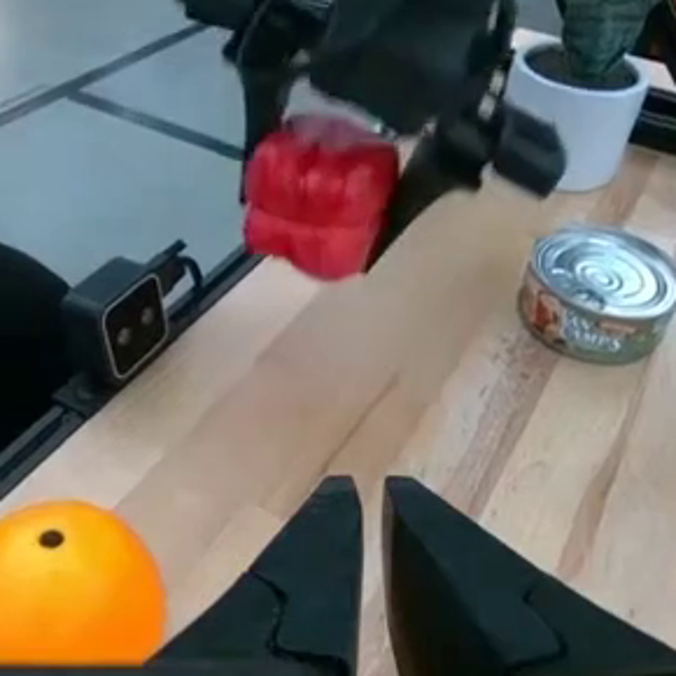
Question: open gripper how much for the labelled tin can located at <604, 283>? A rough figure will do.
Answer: About 77 mm across.

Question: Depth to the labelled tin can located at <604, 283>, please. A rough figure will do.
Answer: About 411 mm from the camera.

